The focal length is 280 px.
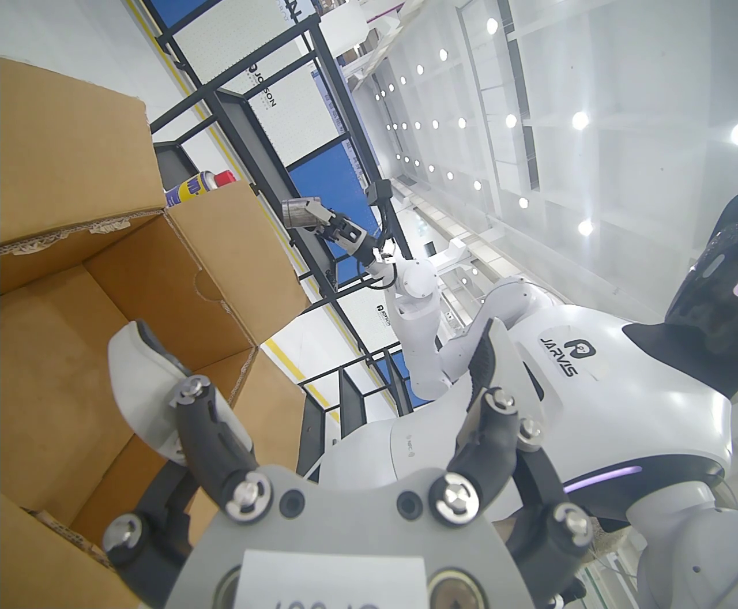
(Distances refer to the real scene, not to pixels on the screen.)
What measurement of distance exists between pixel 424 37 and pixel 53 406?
7.858 meters

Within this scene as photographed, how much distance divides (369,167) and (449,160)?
697.5 cm

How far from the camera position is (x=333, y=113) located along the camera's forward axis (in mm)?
2412

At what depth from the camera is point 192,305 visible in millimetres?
384

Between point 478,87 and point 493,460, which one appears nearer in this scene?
point 493,460

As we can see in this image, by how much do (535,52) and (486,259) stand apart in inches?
141.09

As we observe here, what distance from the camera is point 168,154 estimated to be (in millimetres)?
1013

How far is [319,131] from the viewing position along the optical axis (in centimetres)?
249.1

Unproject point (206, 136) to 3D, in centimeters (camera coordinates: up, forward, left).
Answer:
(141.0, 218.5, 119.3)

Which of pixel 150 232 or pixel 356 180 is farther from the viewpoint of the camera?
pixel 356 180

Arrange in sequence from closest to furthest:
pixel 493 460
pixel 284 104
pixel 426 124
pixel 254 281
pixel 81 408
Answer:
pixel 493 460 → pixel 81 408 → pixel 254 281 → pixel 284 104 → pixel 426 124

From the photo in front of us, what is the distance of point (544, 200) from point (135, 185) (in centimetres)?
626.5

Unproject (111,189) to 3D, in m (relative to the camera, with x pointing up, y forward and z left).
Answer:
(0.113, 0.246, 0.227)

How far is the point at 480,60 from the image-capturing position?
4640 mm

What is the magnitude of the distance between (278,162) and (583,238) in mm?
5605

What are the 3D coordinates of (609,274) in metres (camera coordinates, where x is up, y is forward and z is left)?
(0.583, 4.469, -4.364)

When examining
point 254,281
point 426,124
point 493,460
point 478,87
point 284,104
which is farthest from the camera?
point 426,124

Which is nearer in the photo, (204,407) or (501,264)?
(204,407)

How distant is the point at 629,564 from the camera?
2942 millimetres

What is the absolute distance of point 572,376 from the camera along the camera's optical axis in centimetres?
33.3

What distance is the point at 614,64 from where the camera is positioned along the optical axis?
3149mm

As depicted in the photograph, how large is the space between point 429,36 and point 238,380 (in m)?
7.606

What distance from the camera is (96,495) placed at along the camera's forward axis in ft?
0.852
